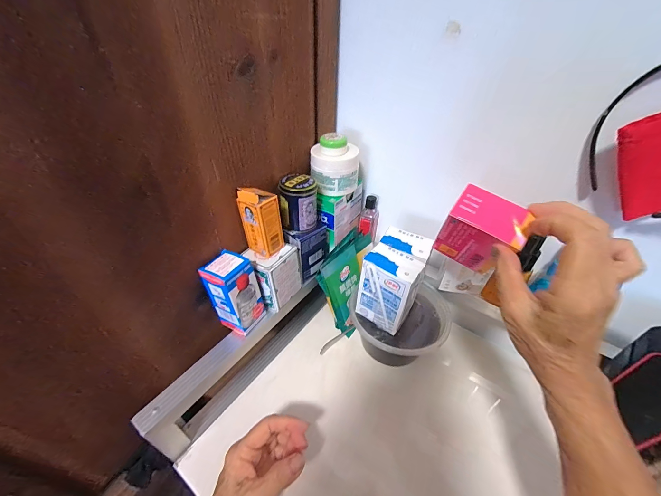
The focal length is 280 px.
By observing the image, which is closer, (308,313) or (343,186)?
(343,186)

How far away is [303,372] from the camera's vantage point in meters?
0.419

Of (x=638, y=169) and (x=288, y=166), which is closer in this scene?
(x=638, y=169)

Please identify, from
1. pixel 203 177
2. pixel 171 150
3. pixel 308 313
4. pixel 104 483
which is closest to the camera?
pixel 171 150

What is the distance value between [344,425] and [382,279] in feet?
0.659

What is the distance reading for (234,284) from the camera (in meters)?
0.318

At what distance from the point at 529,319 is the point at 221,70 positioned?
330 millimetres

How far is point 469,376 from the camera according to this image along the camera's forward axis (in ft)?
1.356

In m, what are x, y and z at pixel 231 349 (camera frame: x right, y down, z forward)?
(-0.121, 0.125, 0.346)

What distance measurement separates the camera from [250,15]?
259 mm

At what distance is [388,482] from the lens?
1.075 feet

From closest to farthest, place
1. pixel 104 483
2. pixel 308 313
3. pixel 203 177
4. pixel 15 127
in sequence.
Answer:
pixel 15 127, pixel 203 177, pixel 104 483, pixel 308 313

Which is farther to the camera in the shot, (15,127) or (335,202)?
(335,202)

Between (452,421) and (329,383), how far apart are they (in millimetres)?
169

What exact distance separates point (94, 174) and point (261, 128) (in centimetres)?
17.7

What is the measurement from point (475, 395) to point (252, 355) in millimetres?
326

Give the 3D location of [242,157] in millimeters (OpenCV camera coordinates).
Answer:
(-98, -101, 316)

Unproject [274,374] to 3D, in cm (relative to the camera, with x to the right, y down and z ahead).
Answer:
(-8.2, 18.6, 41.4)

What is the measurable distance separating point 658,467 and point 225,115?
0.581 meters

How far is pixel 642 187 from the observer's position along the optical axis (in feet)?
0.845

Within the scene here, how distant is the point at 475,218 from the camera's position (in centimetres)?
23.9

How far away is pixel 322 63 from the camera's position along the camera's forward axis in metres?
0.365

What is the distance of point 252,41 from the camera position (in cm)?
27.1
